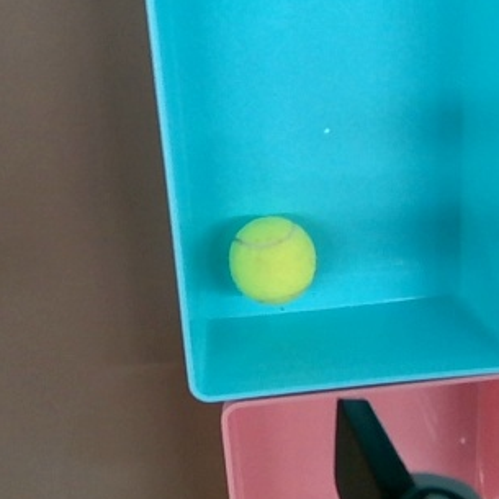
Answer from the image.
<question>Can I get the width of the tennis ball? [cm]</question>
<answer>6.5 cm.</answer>
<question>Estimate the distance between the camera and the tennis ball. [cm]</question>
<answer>46.2 cm.</answer>
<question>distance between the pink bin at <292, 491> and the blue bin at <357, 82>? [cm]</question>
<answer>36.8 cm.</answer>
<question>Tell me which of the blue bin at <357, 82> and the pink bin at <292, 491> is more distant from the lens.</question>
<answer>The pink bin.</answer>
